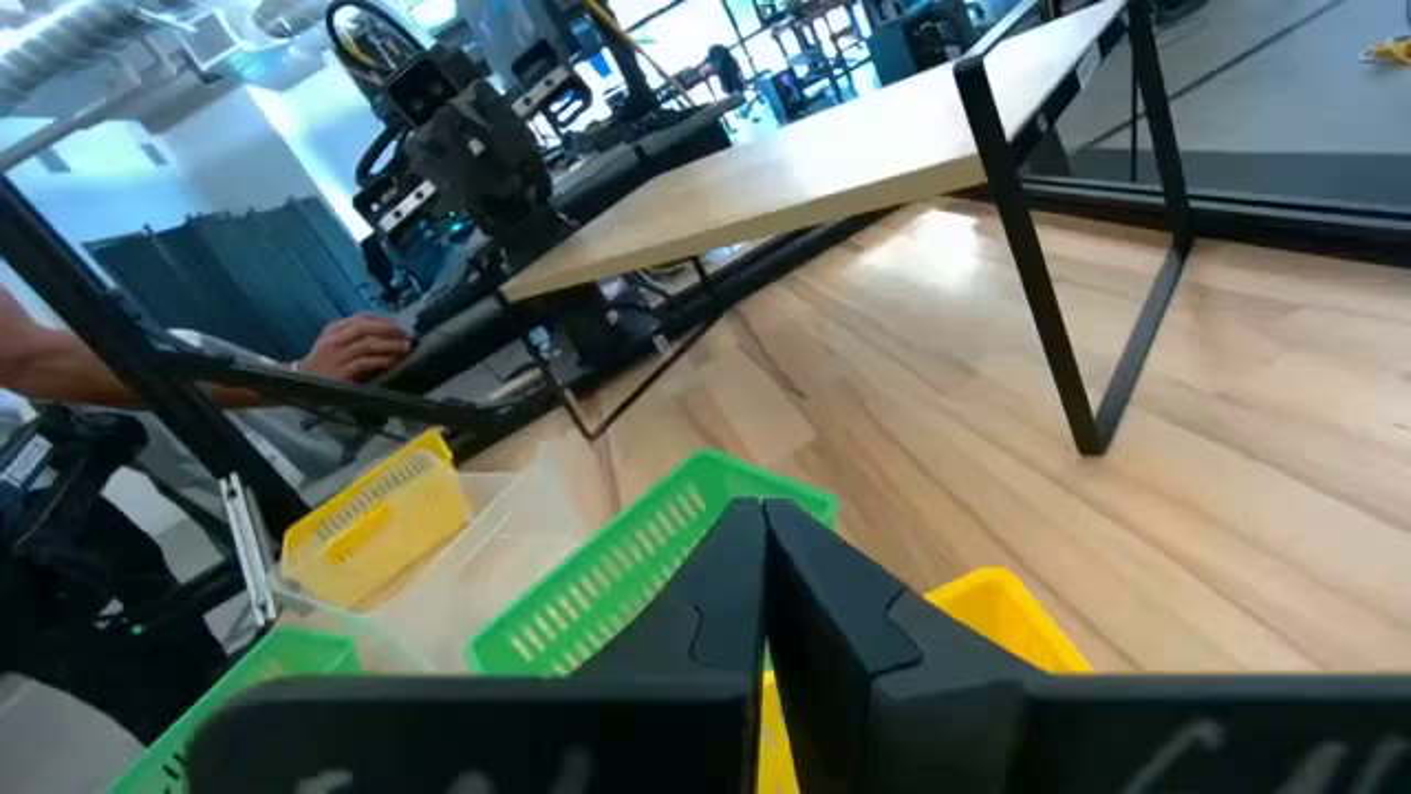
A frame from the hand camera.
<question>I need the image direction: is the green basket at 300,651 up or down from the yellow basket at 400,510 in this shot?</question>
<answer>down</answer>
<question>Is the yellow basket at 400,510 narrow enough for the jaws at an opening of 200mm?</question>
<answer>Yes</answer>
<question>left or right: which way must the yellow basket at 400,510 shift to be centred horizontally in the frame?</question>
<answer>right</answer>
